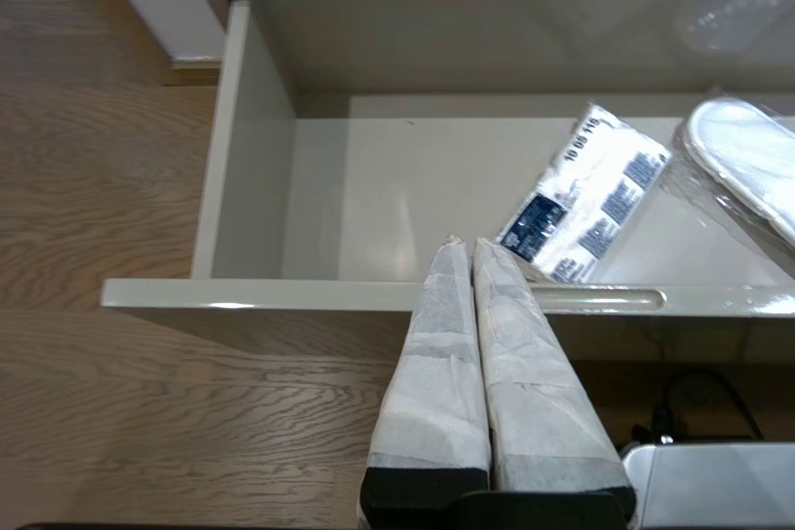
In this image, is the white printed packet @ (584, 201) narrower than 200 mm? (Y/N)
Y
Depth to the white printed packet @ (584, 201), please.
Around 48.2 cm.
